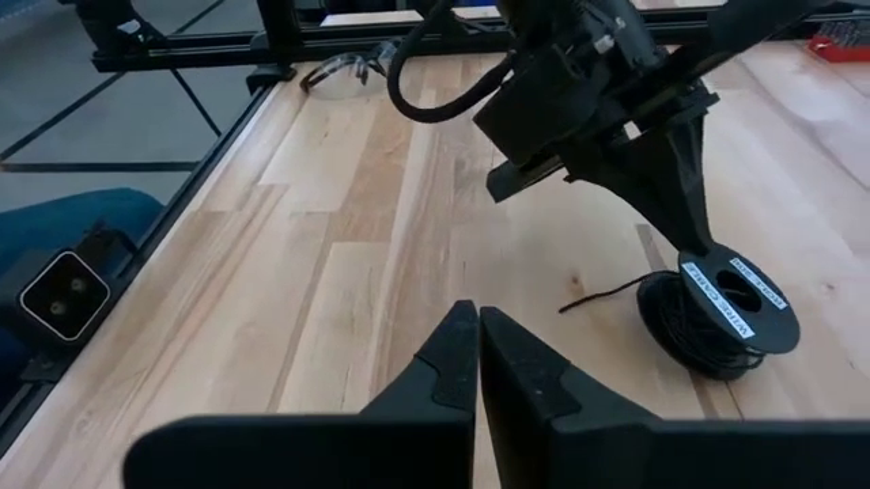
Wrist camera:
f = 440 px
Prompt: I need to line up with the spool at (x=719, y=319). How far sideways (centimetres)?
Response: 12 centimetres to the right

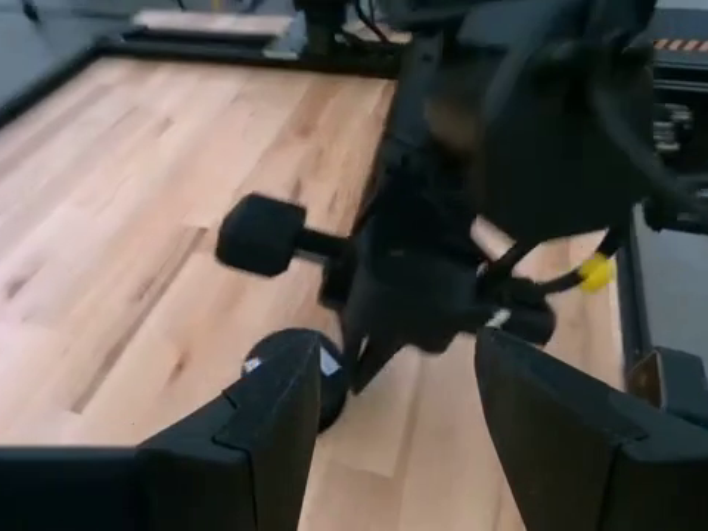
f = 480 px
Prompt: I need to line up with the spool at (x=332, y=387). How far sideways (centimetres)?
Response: 2 centimetres to the left

